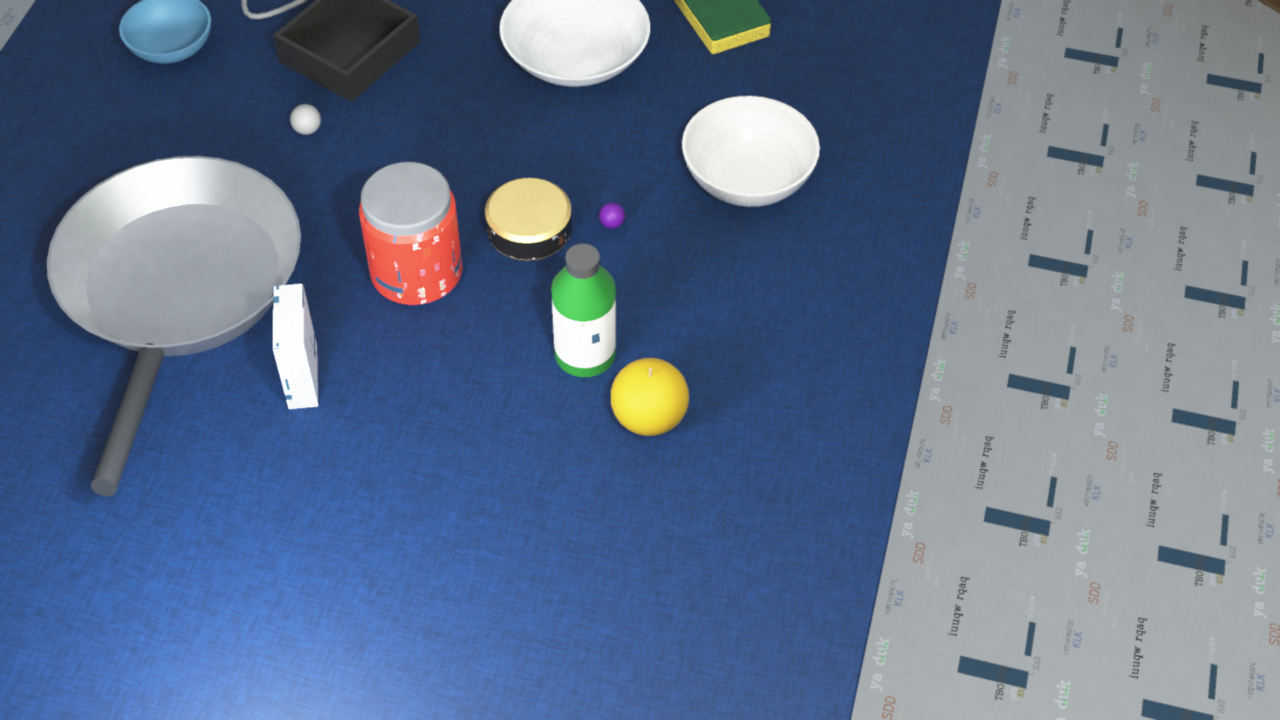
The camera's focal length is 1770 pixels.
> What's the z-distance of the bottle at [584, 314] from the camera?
1.59 metres.
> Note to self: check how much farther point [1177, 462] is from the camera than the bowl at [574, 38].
0.63 metres.
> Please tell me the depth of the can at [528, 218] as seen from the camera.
1.73 metres.
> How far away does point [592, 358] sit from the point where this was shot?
1.64 metres.
